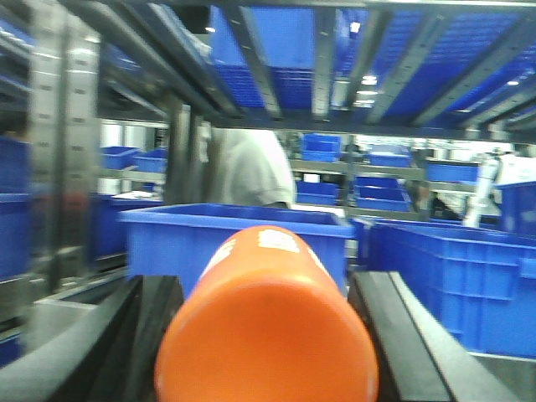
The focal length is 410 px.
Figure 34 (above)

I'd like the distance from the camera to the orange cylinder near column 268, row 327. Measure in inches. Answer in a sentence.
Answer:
From the viewpoint of this photo, the orange cylinder near column 268, row 327 is 3.3 inches away.
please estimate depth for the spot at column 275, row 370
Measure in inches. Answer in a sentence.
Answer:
The distance between the camera and the spot at column 275, row 370 comes out to 3.3 inches.
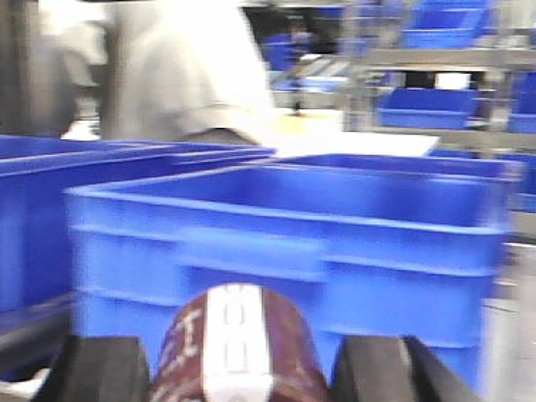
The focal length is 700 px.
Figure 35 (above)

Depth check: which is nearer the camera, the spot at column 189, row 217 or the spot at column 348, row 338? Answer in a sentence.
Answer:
Of the spot at column 189, row 217 and the spot at column 348, row 338, the camera is closer to the spot at column 348, row 338.
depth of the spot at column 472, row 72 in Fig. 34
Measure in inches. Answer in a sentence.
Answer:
The depth at the spot at column 472, row 72 in Fig. 34 is 34.7 inches.
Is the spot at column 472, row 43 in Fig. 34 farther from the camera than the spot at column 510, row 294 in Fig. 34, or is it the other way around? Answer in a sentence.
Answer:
When the spot at column 472, row 43 in Fig. 34 and the spot at column 510, row 294 in Fig. 34 are compared by camera distance, the farther is the spot at column 472, row 43 in Fig. 34.
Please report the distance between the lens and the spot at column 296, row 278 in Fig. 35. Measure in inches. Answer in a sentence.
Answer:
The depth of the spot at column 296, row 278 in Fig. 35 is 18.7 inches.
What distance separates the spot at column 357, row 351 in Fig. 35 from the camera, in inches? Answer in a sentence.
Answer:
Along the camera's viewing axis, the spot at column 357, row 351 in Fig. 35 is 4.6 inches out.
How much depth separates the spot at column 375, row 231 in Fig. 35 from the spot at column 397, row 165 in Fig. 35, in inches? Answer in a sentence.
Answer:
Compared with the spot at column 375, row 231 in Fig. 35, the spot at column 397, row 165 in Fig. 35 is farther from the lens by 20.6 inches.
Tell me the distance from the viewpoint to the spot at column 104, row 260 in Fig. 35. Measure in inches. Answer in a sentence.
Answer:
Looking through the camera, the spot at column 104, row 260 in Fig. 35 is about 20.5 inches away.
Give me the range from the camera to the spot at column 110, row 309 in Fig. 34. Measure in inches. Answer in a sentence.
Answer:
The depth of the spot at column 110, row 309 in Fig. 34 is 3.8 inches.
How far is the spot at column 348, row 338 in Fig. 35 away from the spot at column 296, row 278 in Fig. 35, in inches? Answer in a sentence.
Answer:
A straight line from the spot at column 348, row 338 in Fig. 35 to the spot at column 296, row 278 in Fig. 35 would be 14.0 inches long.
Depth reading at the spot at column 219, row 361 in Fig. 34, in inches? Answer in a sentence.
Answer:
Seen from the camera, the spot at column 219, row 361 in Fig. 34 lies at a depth of 3.3 inches.
